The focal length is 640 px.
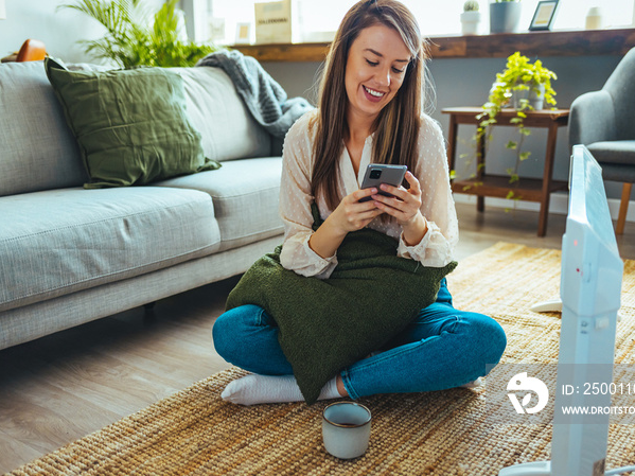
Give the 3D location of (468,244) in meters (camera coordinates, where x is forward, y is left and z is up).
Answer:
(2.88, -0.68, -0.03)

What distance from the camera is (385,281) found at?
1.36 m

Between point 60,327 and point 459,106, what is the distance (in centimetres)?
285

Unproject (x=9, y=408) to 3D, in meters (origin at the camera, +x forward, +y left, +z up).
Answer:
(1.46, 0.71, -0.39)

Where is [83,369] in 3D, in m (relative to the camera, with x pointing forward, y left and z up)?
(1.66, 0.61, -0.34)

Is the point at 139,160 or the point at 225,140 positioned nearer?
the point at 139,160

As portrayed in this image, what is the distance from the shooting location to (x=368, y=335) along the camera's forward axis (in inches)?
52.4

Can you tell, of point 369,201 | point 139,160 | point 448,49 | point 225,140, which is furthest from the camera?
point 448,49

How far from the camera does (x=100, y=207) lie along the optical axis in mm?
1710

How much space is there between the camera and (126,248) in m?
1.68

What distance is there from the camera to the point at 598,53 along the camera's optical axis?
3047mm

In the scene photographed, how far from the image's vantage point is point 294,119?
272 centimetres

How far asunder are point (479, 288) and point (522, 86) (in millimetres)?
1261

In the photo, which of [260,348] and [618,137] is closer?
[260,348]

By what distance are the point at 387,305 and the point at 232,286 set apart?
3.73ft

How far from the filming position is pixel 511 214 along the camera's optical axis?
3.51 metres

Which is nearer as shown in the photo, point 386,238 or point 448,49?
point 386,238

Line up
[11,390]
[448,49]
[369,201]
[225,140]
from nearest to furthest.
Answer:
1. [369,201]
2. [11,390]
3. [225,140]
4. [448,49]

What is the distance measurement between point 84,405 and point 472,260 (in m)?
1.66

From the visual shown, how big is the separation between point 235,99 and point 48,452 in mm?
1796

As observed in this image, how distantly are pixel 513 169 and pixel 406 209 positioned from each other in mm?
2564

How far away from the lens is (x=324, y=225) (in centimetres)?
134

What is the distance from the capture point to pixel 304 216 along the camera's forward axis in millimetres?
1462
